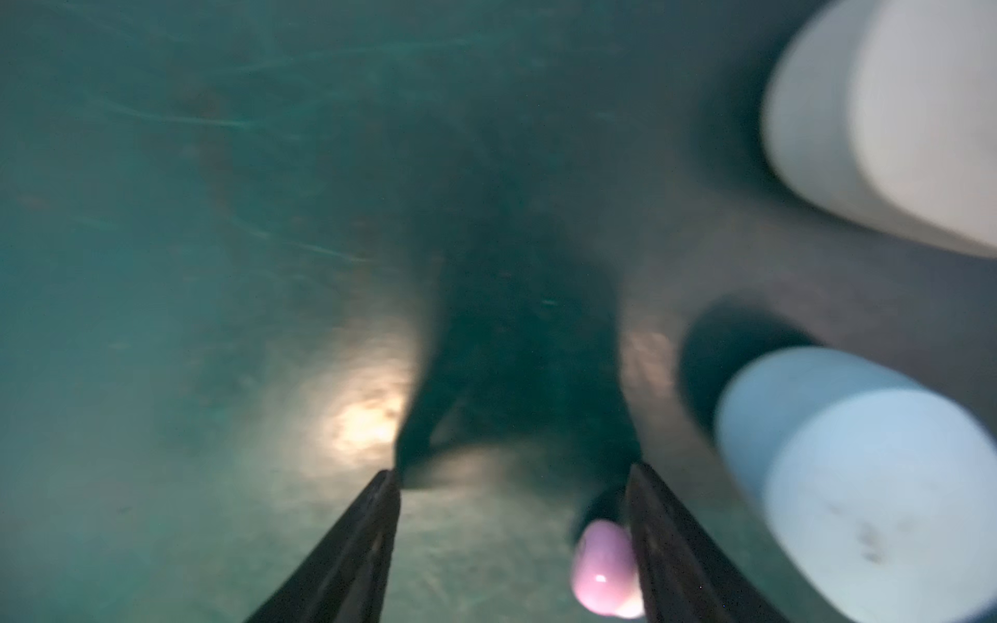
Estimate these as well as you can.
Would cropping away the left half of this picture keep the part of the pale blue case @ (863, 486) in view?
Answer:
Yes
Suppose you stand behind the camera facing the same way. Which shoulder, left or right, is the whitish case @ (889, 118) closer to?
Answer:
Right
